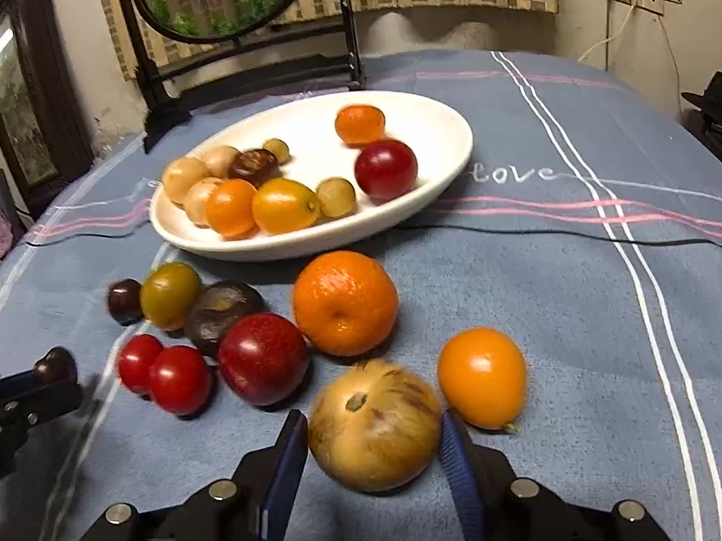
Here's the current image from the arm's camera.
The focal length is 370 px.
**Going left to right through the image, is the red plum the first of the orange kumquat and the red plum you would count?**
Yes.

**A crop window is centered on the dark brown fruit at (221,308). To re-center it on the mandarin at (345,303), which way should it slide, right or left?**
Right.

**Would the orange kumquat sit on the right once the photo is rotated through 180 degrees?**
No.

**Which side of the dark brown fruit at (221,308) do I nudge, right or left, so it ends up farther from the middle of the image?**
Right.

